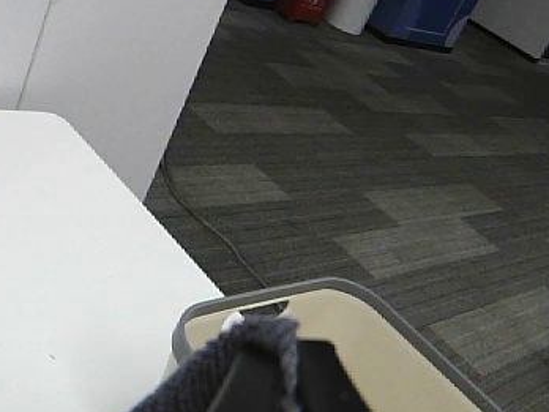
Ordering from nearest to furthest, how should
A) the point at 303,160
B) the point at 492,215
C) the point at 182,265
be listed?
1. the point at 182,265
2. the point at 303,160
3. the point at 492,215

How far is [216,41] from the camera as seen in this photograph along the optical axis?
175.08 inches

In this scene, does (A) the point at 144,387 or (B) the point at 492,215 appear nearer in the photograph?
(A) the point at 144,387

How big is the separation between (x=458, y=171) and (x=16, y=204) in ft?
11.203

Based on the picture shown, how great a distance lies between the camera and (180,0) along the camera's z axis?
1.436 metres

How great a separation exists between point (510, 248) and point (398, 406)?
9.703 feet

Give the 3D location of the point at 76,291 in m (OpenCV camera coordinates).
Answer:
(-0.234, 0.101, 0.926)

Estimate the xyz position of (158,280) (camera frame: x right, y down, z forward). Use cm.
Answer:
(-15.1, 9.6, 101.4)

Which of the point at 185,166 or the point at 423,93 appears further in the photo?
the point at 423,93

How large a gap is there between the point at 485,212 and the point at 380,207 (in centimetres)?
70.7

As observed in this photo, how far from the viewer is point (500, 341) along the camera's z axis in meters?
2.781

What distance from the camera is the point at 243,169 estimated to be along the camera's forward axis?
10.367 ft

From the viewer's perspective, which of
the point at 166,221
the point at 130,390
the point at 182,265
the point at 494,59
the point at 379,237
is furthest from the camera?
the point at 494,59

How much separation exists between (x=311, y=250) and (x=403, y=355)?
205.7 centimetres

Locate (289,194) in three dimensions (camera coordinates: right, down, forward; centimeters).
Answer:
(6.0, -4.5, 312.2)

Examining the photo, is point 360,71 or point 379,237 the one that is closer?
point 379,237

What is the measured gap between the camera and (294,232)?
286.7 centimetres

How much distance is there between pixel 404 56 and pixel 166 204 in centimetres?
368.6

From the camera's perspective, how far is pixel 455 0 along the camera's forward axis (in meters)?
6.319

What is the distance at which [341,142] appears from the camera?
12.663 feet

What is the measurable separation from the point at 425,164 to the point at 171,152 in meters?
1.568

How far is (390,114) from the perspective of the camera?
4.569 meters

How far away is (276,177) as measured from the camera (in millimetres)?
3221
